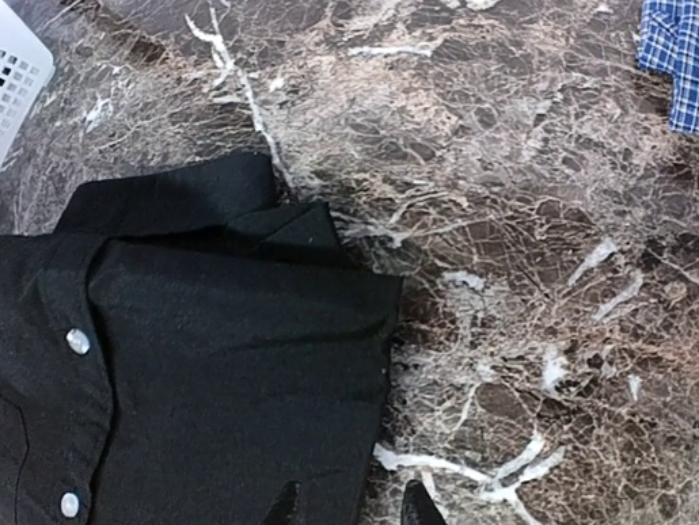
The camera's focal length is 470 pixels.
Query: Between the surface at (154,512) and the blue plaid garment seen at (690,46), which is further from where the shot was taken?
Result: surface at (154,512)
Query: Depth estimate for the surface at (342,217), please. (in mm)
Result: 194
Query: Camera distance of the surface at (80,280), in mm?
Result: 166
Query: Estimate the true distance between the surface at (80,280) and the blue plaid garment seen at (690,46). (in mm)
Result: 251
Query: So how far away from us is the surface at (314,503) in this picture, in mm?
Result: 159
